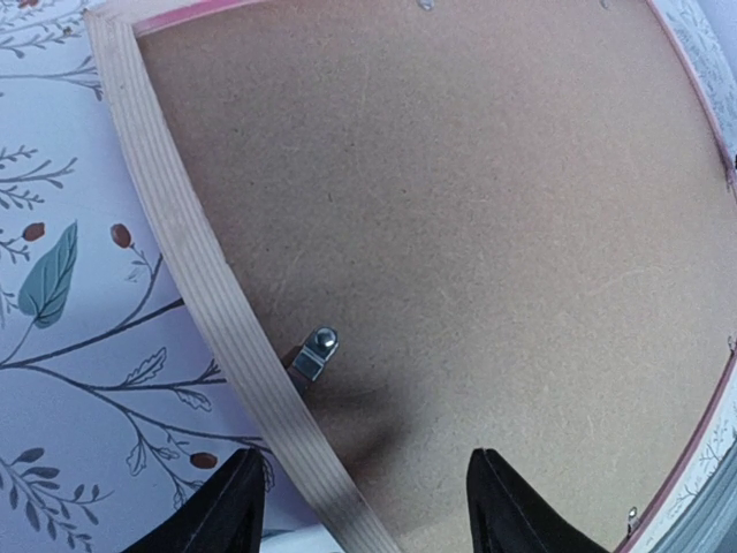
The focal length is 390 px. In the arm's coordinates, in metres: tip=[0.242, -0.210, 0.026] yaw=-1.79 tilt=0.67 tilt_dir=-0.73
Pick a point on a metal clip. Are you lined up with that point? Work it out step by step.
Metal clip: pixel (305, 369)
Spot straight below the gripper: (346, 450)
Gap right in the image ≈ -0.012 m
Gap up in the image ≈ 0.026 m
Image right, in the arm's axes = (cos(yaw), sin(yaw)) = (cos(-1.79), sin(-1.79)) = (-0.217, -0.976)
Image up, in the arm's axes = (-sin(yaw), cos(yaw)) = (0.976, -0.217)
Move = gap right · image right + gap up · image up = -0.012 · (-0.217, -0.976) + 0.026 · (0.976, -0.217) = (0.028, 0.006) m
New position = tip + move = (0.242, -0.210) + (0.028, 0.006) = (0.270, -0.204) m
Length of the move = √(0.028² + 0.006²) = 0.029 m
Lined up (within 0.02 m)? 0.029 ≥ 0.02, so no
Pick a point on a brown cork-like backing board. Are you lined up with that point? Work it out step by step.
Brown cork-like backing board: pixel (477, 187)
Spot straight below the gripper: (346, 450)
Gap right in the image ≈ 0.049 m
Gap up in the image ≈ 0.087 m
Image right, in the arm's axes = (cos(yaw), sin(yaw)) = (cos(-1.79), sin(-1.79)) = (-0.217, -0.976)
Image up, in the arm's axes = (-sin(yaw), cos(yaw)) = (0.976, -0.217)
Move = gap right · image right + gap up · image up = 0.049 · (-0.217, -0.976) + 0.087 · (0.976, -0.217) = (0.074, -0.067) m
New position = tip + move = (0.242, -0.210) + (0.074, -0.067) = (0.316, -0.277) m
Length of the move = √(0.074² + (-0.067)²) = 0.100 m
Lined up (within 0.02 m)? 0.100 ≥ 0.02, so no
